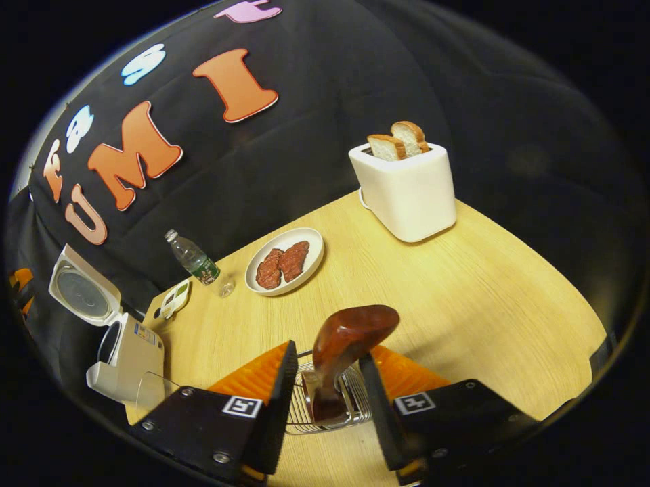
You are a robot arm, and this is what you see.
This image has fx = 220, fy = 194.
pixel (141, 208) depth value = 52.5 centimetres
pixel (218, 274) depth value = 45.9 centimetres
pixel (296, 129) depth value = 51.1 centimetres
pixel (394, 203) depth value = 30.9 centimetres
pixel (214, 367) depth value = 30.4 centimetres
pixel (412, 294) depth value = 27.9 centimetres
